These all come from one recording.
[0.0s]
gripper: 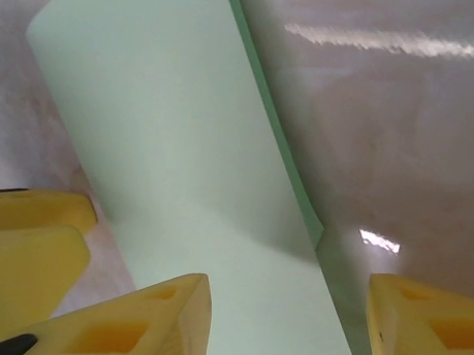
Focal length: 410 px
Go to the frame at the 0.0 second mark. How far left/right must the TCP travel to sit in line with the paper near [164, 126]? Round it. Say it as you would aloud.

Left four centimetres.

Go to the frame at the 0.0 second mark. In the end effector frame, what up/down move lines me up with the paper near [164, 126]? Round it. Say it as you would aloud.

Up two centimetres.

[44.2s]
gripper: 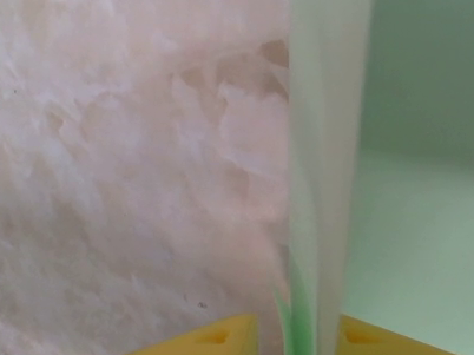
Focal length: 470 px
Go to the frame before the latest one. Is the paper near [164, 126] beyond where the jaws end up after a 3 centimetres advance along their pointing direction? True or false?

True.

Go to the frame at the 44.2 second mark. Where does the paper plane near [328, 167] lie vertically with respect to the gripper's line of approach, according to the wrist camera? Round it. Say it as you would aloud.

Up one centimetre.

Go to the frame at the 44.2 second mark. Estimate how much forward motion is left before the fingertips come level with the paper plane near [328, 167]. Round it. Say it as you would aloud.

Five centimetres.

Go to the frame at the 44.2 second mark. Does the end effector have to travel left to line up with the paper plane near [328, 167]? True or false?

False.

